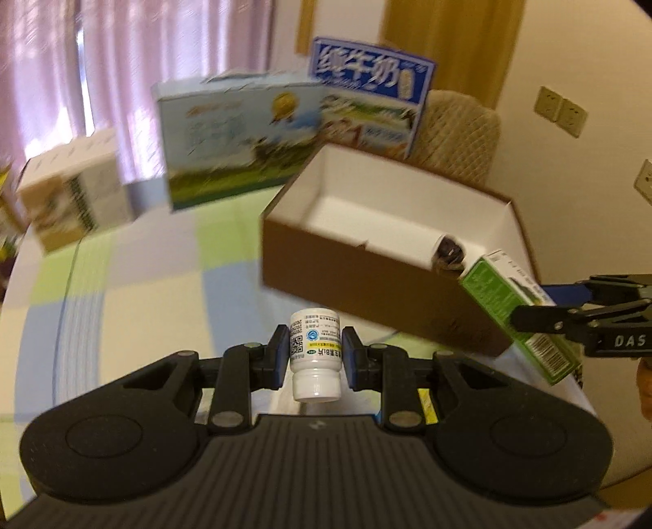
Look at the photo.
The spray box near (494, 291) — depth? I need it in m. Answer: roughly 0.195 m
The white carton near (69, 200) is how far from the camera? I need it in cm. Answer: roughly 34.3 cm
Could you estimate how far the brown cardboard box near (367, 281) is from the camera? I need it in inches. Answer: roughly 12.9 in
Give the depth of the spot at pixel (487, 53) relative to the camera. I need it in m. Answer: roughly 0.627 m
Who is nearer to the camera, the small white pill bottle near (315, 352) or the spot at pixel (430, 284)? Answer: the small white pill bottle near (315, 352)
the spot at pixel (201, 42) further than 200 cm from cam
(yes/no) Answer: no
